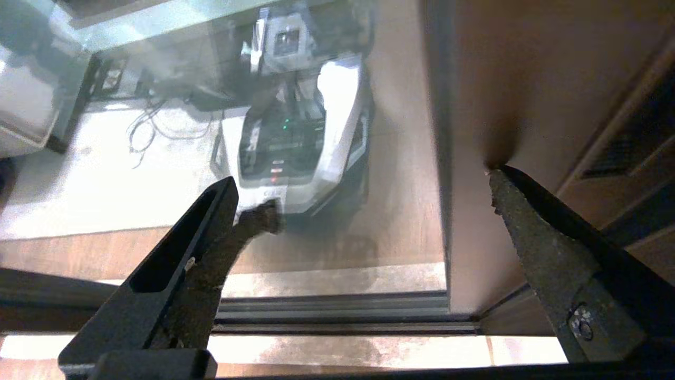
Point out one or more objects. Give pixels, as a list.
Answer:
- pane (395, 158)

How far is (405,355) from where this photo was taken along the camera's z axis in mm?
1154
